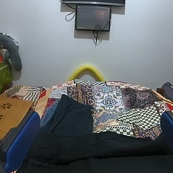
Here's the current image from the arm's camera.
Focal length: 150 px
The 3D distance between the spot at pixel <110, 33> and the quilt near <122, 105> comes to 102.0cm.
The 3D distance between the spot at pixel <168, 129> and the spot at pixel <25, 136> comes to 10.1cm.
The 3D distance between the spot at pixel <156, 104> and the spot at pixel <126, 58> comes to 101.4cm.
